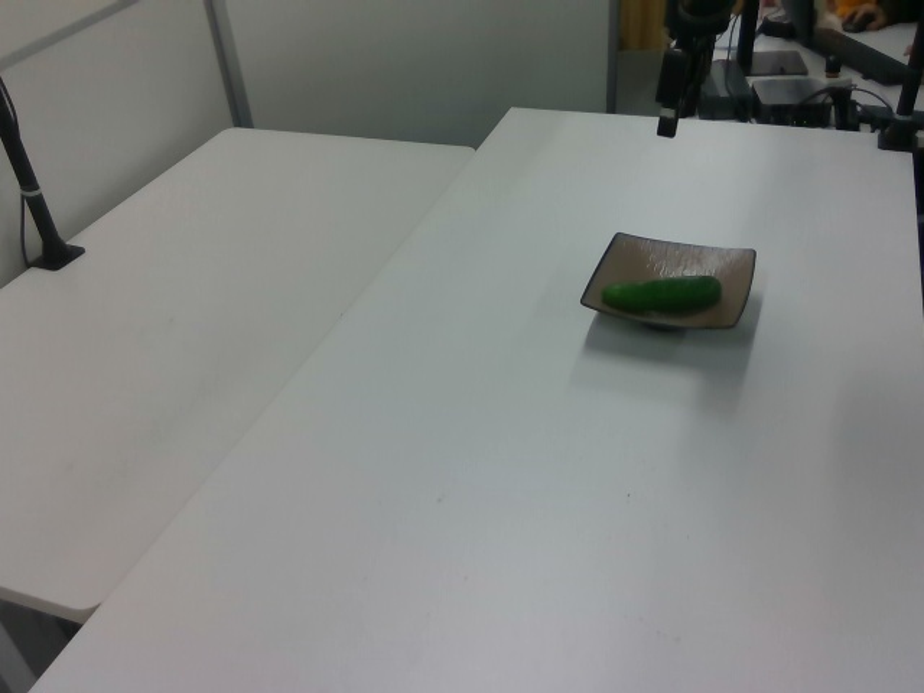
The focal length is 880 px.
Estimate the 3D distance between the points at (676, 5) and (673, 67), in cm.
7.0
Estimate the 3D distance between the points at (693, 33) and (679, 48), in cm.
2.2
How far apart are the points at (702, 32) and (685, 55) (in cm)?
3.8
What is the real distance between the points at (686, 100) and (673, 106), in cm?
11.9
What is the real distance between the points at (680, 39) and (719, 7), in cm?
5.2
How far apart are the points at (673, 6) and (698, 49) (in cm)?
6.1
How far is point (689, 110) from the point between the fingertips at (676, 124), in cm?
4.4
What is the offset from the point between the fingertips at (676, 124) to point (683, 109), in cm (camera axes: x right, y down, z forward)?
1.6, -2.8, 3.0
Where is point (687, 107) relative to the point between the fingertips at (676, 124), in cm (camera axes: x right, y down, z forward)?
2.1, -2.9, 2.7
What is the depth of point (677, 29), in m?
0.998
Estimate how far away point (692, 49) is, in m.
1.001
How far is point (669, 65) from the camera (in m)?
0.989
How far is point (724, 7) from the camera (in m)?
0.981
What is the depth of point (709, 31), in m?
0.989
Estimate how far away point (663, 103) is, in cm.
100.9
